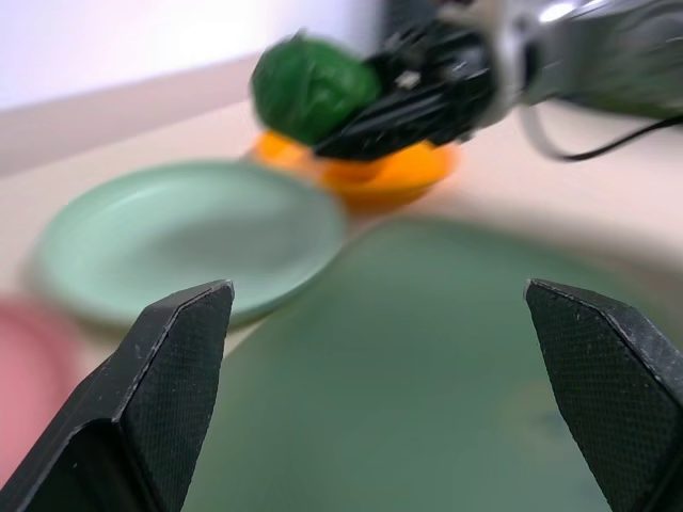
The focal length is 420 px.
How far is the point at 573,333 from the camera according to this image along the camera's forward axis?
0.082 m

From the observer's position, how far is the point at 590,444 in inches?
2.99

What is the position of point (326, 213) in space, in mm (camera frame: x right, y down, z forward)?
(-13, -36, 348)

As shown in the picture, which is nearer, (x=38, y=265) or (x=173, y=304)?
(x=173, y=304)

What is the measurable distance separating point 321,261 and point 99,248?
0.164 meters

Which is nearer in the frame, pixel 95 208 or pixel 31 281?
pixel 31 281

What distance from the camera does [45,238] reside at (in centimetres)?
31.0

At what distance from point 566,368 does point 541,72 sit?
226mm

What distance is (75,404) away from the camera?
58 mm

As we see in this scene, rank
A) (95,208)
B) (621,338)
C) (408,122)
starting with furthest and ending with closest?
(95,208) → (408,122) → (621,338)

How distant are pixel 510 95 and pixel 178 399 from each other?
250 mm

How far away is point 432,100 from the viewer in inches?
9.23

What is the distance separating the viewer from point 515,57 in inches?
9.45

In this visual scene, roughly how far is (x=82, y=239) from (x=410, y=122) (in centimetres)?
25.4

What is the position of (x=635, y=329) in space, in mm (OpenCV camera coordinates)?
(49, 12, 70)

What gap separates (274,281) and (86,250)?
0.144 m

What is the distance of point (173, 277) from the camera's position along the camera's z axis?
0.284 m

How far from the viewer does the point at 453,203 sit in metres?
0.388

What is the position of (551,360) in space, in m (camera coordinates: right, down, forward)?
(0.046, 0.022, 0.091)

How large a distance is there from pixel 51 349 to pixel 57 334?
1.1cm

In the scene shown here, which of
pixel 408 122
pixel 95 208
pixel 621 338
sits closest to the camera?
pixel 621 338

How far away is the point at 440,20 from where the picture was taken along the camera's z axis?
24.6 cm
